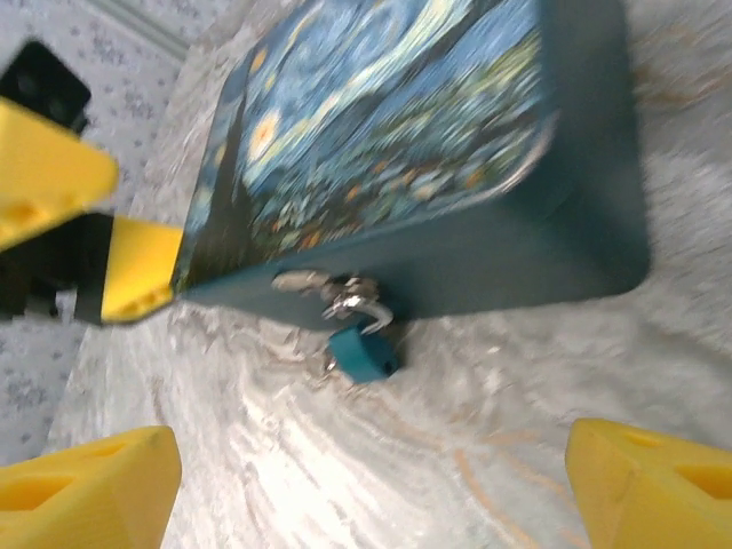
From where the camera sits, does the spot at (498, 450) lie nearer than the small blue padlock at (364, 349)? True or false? True
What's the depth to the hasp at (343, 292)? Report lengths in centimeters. 14.7cm
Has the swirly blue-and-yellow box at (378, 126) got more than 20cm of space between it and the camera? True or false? False
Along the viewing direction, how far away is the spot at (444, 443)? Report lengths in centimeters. 16.0cm
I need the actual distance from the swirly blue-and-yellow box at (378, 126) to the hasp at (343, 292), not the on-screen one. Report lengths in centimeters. 5.4cm
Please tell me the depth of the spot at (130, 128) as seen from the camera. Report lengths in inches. 28.1in
